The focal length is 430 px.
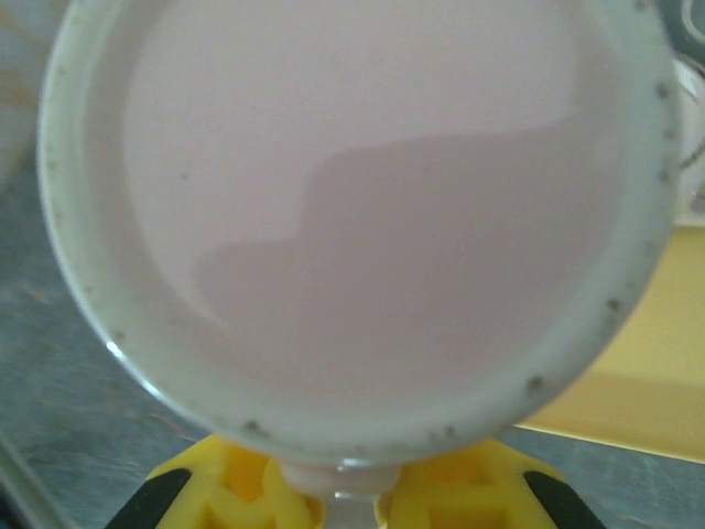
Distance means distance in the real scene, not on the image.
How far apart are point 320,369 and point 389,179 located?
0.03 metres

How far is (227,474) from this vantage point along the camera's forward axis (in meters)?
0.06

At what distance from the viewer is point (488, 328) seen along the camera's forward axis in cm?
5.2

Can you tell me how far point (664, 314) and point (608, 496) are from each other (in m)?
0.11

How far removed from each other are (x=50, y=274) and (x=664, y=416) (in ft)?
1.84

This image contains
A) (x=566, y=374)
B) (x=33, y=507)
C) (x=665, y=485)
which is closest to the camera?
(x=566, y=374)

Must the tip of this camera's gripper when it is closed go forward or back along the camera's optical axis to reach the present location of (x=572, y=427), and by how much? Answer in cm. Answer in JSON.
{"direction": "forward", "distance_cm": 16.1}

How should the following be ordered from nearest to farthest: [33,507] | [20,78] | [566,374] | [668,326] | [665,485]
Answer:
[566,374]
[665,485]
[668,326]
[33,507]
[20,78]

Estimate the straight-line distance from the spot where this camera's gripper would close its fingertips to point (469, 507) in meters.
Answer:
0.04

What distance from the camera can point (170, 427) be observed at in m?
0.35

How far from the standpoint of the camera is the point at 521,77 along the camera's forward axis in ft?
0.18

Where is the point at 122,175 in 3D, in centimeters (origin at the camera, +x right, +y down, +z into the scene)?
(-3.2, -1.2, 5.9)

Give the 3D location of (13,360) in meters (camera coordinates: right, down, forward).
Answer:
(-0.355, 0.103, 0.441)

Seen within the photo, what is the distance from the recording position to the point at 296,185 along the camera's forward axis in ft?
0.18

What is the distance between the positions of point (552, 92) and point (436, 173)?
0.059 ft

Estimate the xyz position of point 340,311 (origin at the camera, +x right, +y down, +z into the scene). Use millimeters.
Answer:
(-2, 6, 54)

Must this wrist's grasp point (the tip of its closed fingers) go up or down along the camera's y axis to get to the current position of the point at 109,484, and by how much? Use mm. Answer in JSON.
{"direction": "down", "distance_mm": 151}

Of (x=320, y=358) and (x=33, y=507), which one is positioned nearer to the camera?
(x=320, y=358)

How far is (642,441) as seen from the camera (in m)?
0.24

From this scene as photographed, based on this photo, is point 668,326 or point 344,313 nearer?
point 344,313

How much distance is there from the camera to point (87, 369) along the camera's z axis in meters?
0.40

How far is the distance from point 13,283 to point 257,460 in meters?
0.56

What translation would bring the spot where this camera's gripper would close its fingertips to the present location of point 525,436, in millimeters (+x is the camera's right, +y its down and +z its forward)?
(104, 73, 171)

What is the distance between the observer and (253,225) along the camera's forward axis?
56 millimetres

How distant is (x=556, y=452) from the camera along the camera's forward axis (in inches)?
10.08
